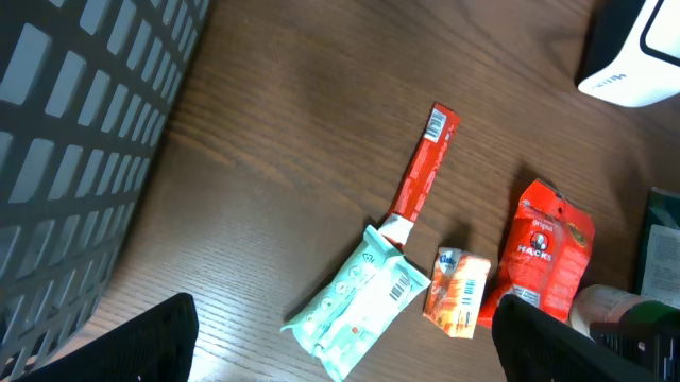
Q1. Which direction of camera yaw, left or right, would bring the red stick pack at pixel (444,121) closer to the middle of the image?
A1. right

Q2. In pixel coordinates, is x of the red stick pack at pixel (444,121) minus x of the package at pixel (548,247) positive or negative?
A2. negative

Q3. In a sideways sweep starting at the far right edge of the camera view, does the gripper line up with the package at pixel (548,247) after or before its current spot?
A3. before

